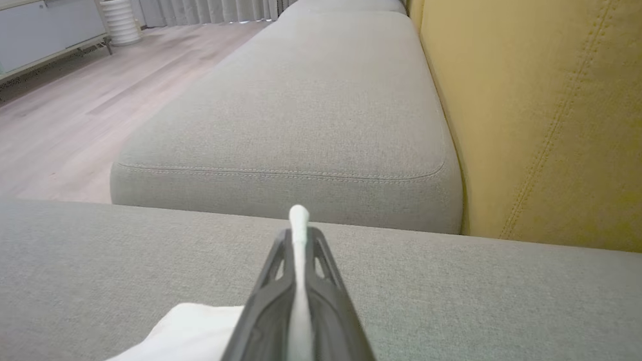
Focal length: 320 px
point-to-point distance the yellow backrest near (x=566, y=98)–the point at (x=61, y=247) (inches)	19.1
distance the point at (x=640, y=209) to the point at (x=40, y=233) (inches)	23.8
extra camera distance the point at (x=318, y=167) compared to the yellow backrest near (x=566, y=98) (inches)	5.5
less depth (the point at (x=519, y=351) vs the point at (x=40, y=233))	point at (x=519, y=351)
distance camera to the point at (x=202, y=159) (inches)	18.4
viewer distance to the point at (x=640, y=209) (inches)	12.7
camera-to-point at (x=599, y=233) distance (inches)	13.6
